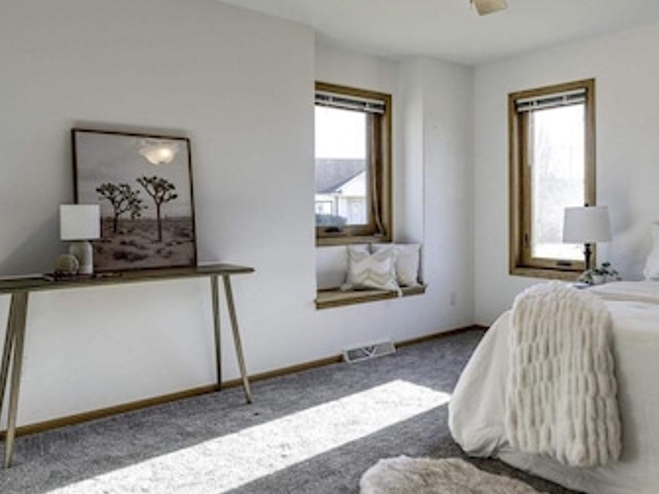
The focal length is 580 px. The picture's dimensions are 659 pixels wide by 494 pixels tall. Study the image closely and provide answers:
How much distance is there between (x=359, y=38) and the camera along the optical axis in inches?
170

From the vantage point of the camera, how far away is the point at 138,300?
363 centimetres

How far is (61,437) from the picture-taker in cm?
324

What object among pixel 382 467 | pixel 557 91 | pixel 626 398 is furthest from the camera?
pixel 557 91

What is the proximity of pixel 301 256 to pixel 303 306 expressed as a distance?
351 mm

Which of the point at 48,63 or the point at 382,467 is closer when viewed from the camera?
the point at 382,467

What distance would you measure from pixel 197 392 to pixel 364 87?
2662 millimetres

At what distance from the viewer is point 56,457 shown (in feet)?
9.83

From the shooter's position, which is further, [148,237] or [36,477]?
[148,237]

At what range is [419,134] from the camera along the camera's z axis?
15.8ft

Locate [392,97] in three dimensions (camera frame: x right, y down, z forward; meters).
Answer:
(0.57, -1.31, 4.93)

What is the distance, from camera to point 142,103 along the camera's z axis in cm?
357

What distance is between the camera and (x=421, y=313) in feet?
16.0

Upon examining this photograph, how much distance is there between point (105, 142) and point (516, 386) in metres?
2.56

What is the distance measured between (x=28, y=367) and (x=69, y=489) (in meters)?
0.88

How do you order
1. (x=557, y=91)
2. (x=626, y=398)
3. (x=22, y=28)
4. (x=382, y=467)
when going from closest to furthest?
(x=626, y=398)
(x=382, y=467)
(x=22, y=28)
(x=557, y=91)

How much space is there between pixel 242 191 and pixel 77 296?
3.71 ft

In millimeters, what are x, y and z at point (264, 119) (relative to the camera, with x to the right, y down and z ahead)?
(-410, -876, 4004)

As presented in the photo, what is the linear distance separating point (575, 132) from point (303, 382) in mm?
2825

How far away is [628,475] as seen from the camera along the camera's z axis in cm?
204

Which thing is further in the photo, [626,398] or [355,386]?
[355,386]

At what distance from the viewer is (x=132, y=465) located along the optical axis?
9.31ft

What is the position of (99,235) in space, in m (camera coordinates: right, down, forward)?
(-1.13, -0.07, 3.20)
